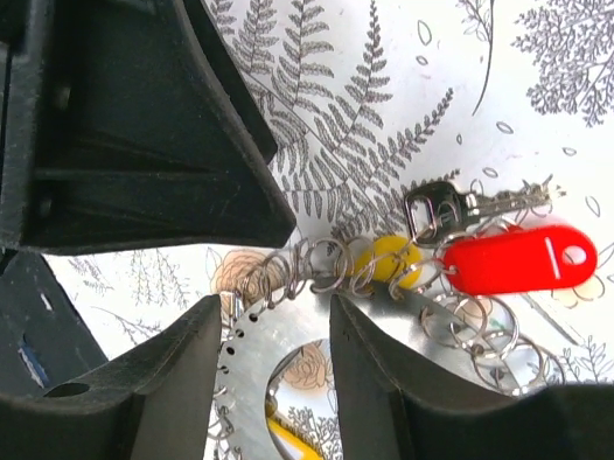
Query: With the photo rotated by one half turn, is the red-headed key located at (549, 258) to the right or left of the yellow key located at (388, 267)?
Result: left
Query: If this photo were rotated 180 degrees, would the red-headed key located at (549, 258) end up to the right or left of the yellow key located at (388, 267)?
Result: left
